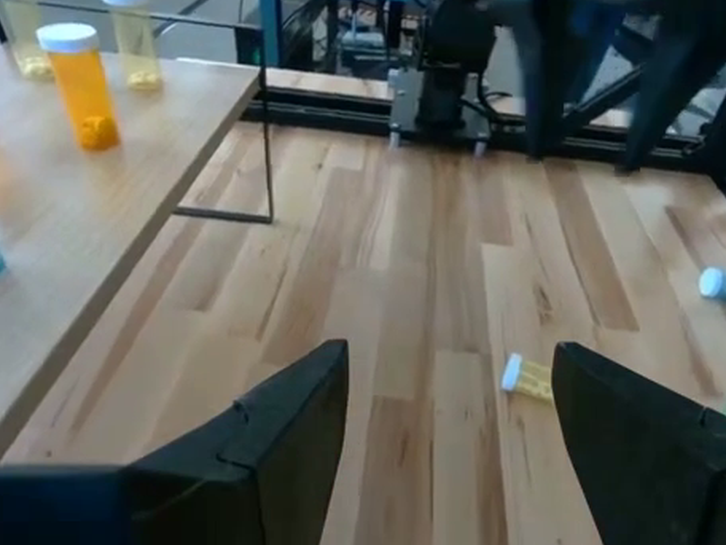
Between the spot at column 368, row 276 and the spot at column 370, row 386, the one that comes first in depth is the spot at column 370, row 386.
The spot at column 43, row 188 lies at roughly 278 millimeters from the camera.
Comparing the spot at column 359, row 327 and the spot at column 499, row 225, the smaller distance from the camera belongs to the spot at column 359, row 327.
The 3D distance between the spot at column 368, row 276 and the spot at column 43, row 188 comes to 249 millimeters.
